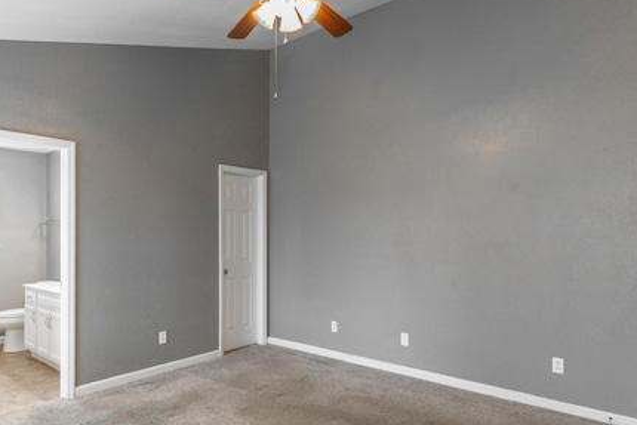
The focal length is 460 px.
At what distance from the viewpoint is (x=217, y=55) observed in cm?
478

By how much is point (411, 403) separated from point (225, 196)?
2.76 m

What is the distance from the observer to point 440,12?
427 centimetres

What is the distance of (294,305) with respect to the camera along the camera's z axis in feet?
17.1

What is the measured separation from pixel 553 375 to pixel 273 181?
3.33 metres

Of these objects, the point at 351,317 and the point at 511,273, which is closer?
the point at 511,273

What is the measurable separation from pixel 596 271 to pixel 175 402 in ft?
10.8

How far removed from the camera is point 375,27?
4664 millimetres

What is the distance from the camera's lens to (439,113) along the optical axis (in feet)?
14.0

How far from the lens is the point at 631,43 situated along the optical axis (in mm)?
3451

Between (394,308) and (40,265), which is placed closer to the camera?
(394,308)

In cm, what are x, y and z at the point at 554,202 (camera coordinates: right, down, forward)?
(177, -7, 369)

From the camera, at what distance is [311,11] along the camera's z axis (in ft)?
8.13

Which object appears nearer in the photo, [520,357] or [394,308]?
[520,357]

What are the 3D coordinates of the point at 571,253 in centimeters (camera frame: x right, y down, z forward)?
(185, 31, 361)

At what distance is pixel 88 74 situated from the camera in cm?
366

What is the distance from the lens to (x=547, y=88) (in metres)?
3.74

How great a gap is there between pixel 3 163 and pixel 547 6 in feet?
19.2

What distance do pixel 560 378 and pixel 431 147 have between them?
6.92 ft

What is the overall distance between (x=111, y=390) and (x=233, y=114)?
118 inches

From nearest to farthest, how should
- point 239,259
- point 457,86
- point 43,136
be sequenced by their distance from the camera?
1. point 43,136
2. point 457,86
3. point 239,259

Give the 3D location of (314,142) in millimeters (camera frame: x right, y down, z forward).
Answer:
(-62, -764, 5097)

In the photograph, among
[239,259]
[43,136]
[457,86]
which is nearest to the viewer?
[43,136]
